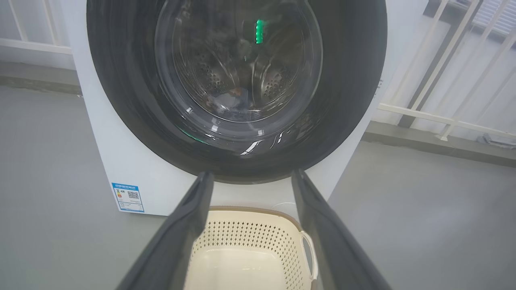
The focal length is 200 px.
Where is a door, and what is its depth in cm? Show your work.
Location: (120, 101)
Endpoints: (105, 92), (373, 92)
Span in pixels = 373 − 105 = 268 px
True span ≈ 44.8 cm
Distance from the camera = focal length × true span / span in pixels = 200 × 44.8 / 268 = 33.4 cm
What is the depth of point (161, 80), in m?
0.358
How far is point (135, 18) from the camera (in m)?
0.283
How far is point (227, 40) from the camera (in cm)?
35.4
